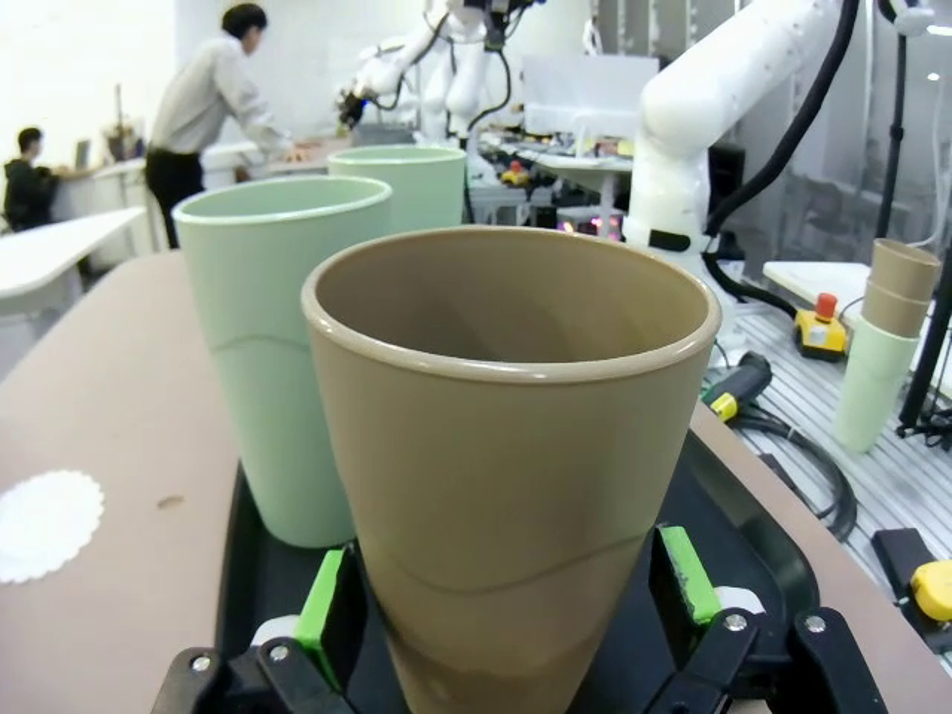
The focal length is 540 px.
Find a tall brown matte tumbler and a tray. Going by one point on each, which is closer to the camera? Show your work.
Tall brown matte tumbler: at (510, 372), depth: about 7.4 cm
Tray: at (745, 551), depth: about 24.0 cm
Depths: 7.4 < 24.0
Closer to the camera: tall brown matte tumbler
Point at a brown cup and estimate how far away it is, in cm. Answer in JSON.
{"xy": [897, 316], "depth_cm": 45.3}
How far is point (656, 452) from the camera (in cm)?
9.2
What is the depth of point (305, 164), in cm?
175.6
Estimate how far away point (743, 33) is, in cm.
52.4
